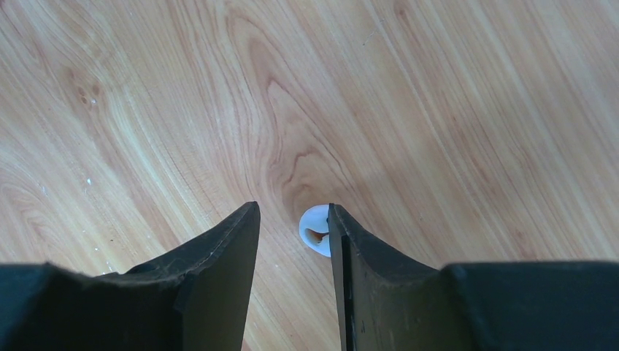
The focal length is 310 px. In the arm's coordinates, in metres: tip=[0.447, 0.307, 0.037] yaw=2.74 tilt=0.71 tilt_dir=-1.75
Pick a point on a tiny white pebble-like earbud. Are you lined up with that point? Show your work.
Tiny white pebble-like earbud: pixel (312, 223)
Where the gripper would land if lowered vertically: (302, 200)
Offset right in the picture ≈ 0.005 m
Offset up in the picture ≈ -0.012 m
Picture right, in the arm's axes = (cos(yaw), sin(yaw)) = (cos(2.74), sin(2.74)) = (-0.920, 0.391)
Picture up, in the arm's axes = (-sin(yaw), cos(yaw)) = (-0.391, -0.920)
Move = offset right × picture right + offset up × picture up = 0.005 × (-0.920, 0.391) + (-0.012) × (-0.391, -0.920) = (0.000, 0.013) m
Goal = tip + move = (0.447, 0.307) + (0.000, 0.013) = (0.447, 0.320) m
Length of the move = √(0.000² + 0.013²) = 0.013 m
Lined up (within 0.02 m)? 0.013 < 0.02, so yes
